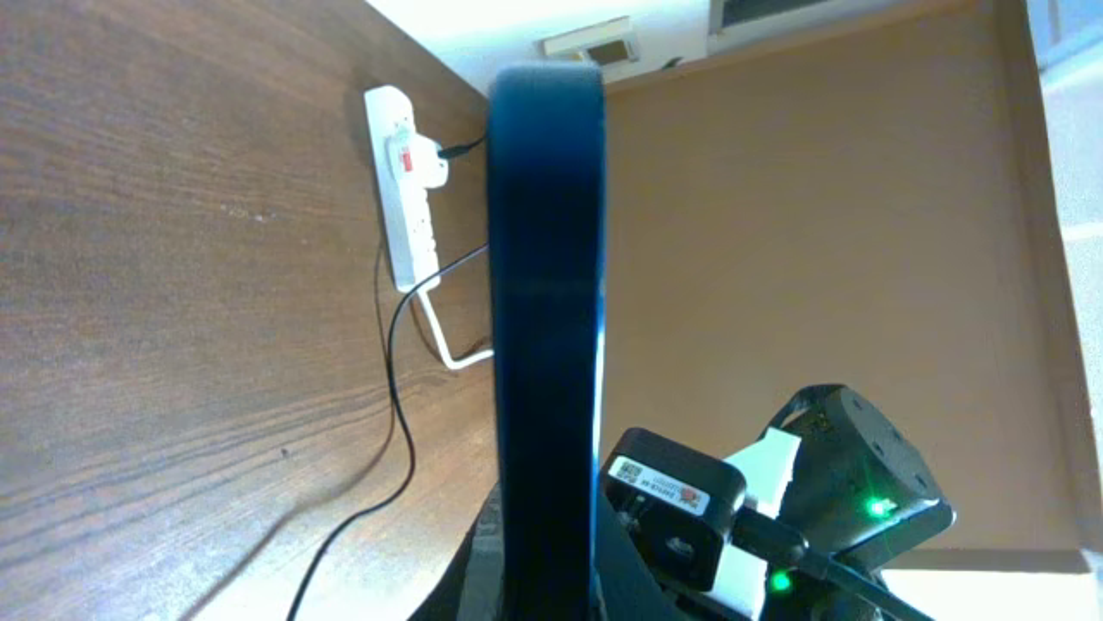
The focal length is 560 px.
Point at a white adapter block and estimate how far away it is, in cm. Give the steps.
Location: (400, 149)
Edge pixels: (398, 88), (428, 277)
Span in the image = sqrt((428 - 398)^2 + (277 - 88)^2) = 191 px
Real span: about 19.5 cm
Distance from the camera = focal length * real span / span in the image = 560 * 19.5 / 191 = 57.2 cm
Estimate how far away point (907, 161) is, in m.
0.846
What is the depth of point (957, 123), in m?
0.826
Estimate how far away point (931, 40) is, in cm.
83.3
